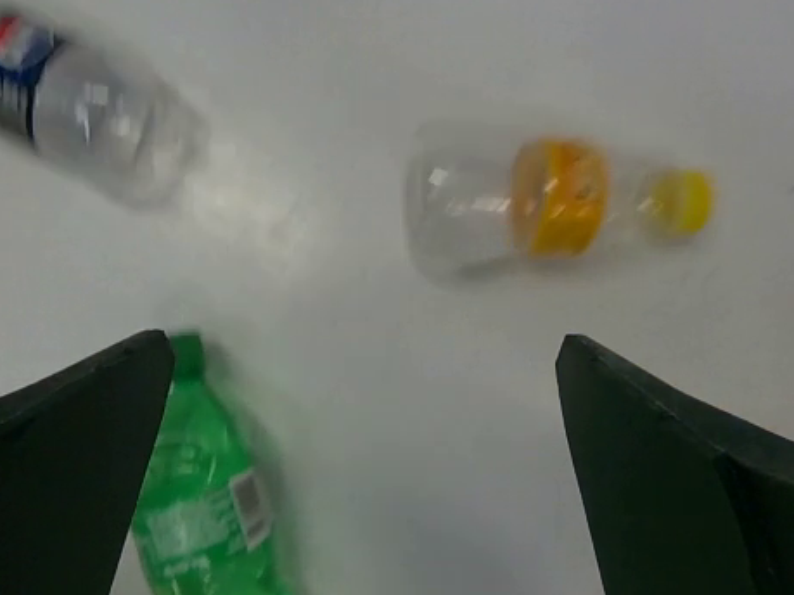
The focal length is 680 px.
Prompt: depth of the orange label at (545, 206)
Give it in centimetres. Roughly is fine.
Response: Approx. 31cm

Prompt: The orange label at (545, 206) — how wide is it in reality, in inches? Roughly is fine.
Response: Approx. 2in

